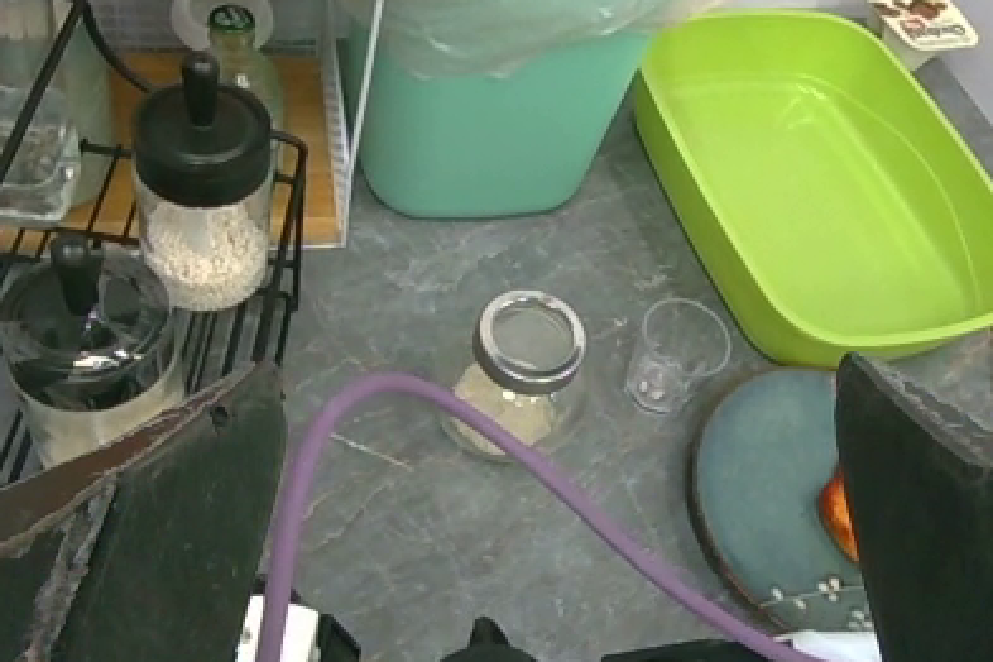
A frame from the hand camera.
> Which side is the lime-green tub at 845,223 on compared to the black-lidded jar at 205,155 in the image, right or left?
right
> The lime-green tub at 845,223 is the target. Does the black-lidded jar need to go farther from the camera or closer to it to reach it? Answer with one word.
farther
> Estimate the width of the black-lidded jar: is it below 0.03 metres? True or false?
false
